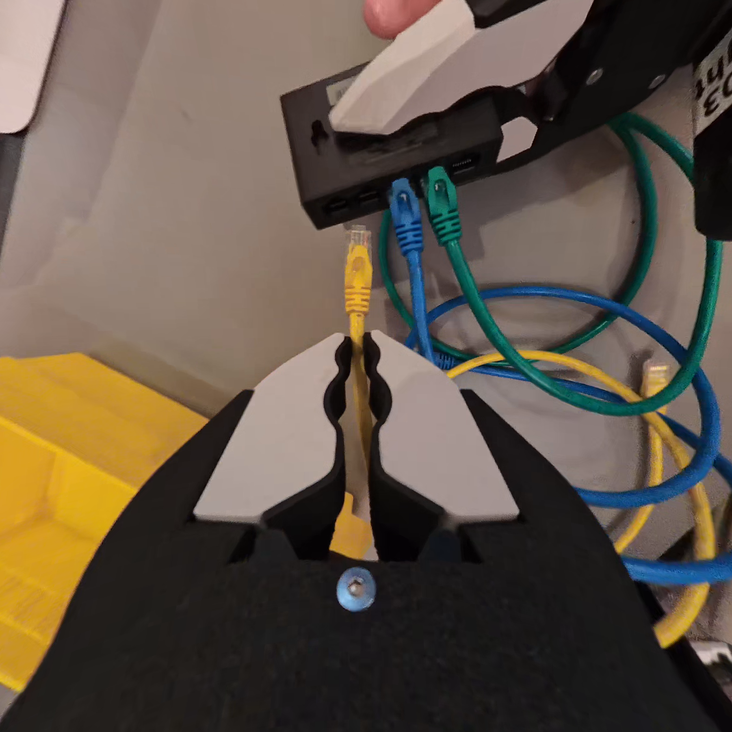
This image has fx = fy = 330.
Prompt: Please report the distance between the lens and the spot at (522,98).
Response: 14.5 centimetres from the camera.

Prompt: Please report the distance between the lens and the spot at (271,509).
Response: 6.4 centimetres from the camera.

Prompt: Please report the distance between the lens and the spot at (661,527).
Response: 25.0 centimetres from the camera.

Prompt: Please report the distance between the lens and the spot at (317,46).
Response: 20.4 centimetres from the camera.

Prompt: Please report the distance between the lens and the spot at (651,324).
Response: 19.6 centimetres from the camera.

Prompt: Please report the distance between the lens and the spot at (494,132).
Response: 12.4 centimetres from the camera.

